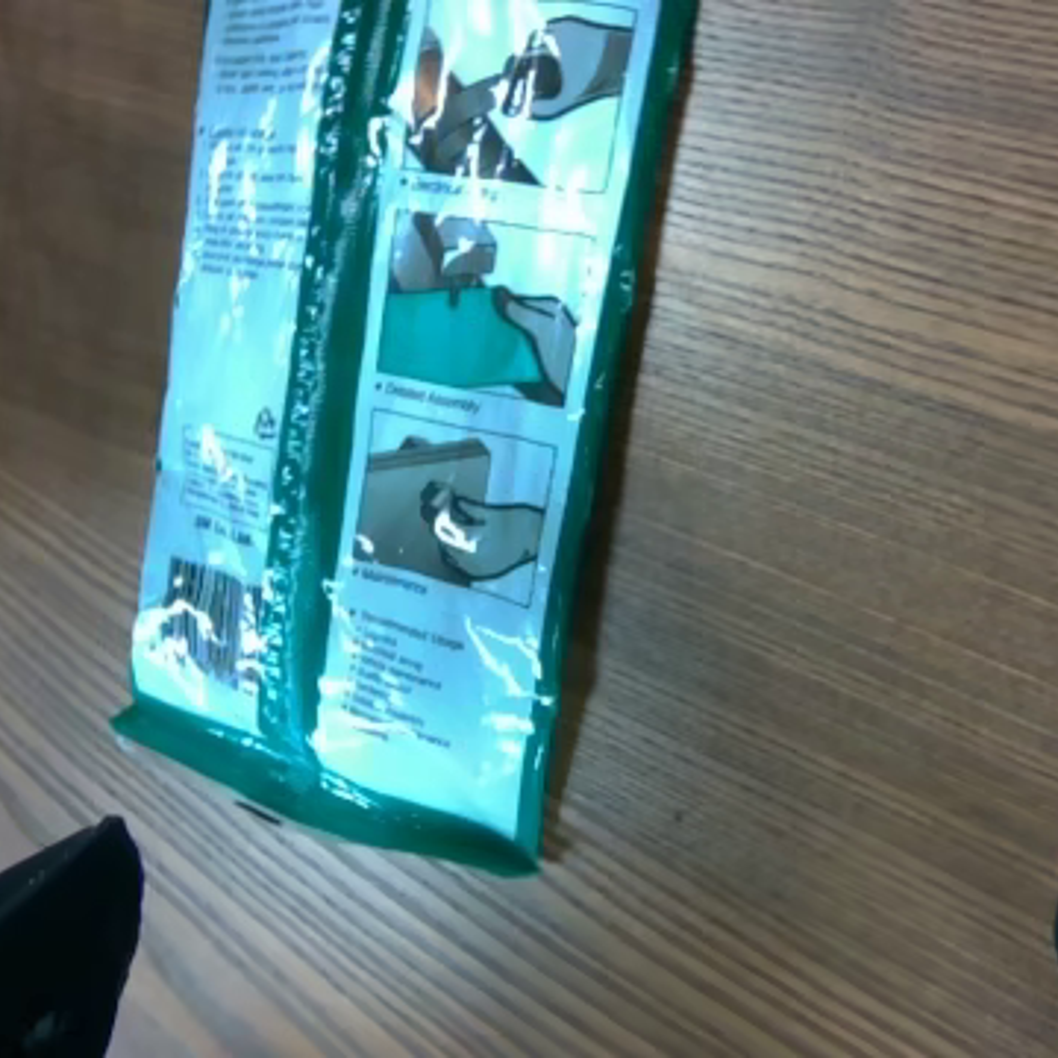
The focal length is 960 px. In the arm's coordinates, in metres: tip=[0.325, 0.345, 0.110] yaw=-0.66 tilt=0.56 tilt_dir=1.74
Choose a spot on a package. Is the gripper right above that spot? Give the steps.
Package: pixel (436, 130)
Going straight down, the gripper lands at: (837, 661)
Offset right in the picture ≈ -0.089 m
Offset up in the picture ≈ 0.118 m
Picture right, in the arm's axes = (cos(yaw), sin(yaw)) = (cos(-0.66), sin(-0.66)) = (0.790, -0.613)
Picture up, in the arm's axes = (-sin(yaw), cos(yaw)) = (0.613, 0.790)
Move = offset right · picture right + offset up · picture up = -0.089 · (0.790, -0.613) + 0.118 · (0.613, 0.790) = (0.002, 0.148) m
Target = tip + move = (0.325, 0.345) + (0.002, 0.148) = (0.327, 0.493) m
Distance to move = √(0.002² + 0.148²) = 0.148 m
Lined up (within 0.02 m)? 0.148 ≥ 0.02, so no
